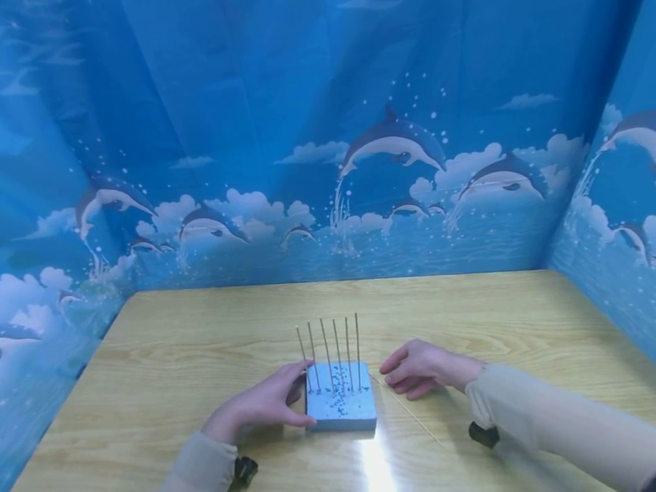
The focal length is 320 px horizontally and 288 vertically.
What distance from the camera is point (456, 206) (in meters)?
0.686

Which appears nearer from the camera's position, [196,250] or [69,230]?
[69,230]

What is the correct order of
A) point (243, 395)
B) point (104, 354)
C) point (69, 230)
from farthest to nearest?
point (104, 354)
point (69, 230)
point (243, 395)

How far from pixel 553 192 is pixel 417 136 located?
0.305 m

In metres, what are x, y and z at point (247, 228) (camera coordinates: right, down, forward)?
(-0.168, -0.041, 0.656)

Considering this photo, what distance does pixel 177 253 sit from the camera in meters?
0.700

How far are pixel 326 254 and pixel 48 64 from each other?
1.995 feet

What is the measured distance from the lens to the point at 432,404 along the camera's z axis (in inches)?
21.10

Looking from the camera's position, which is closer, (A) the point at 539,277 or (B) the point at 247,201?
(B) the point at 247,201

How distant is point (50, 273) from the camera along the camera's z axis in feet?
1.744

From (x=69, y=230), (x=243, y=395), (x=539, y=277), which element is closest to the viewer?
(x=243, y=395)

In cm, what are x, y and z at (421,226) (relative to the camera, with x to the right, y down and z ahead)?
(19.3, -4.6, 71.1)

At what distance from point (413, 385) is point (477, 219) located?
1.264 feet

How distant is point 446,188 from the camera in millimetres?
663

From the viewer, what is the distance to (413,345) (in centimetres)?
54.1

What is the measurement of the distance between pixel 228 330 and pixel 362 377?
298mm

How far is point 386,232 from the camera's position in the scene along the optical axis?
708 millimetres

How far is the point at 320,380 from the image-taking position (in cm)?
51.6

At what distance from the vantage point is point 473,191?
669 mm

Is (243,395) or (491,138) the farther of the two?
(491,138)

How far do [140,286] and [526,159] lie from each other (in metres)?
0.887

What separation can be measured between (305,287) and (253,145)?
369 millimetres

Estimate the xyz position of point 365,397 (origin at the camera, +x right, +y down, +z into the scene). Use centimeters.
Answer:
(5.5, 25.2, 49.8)
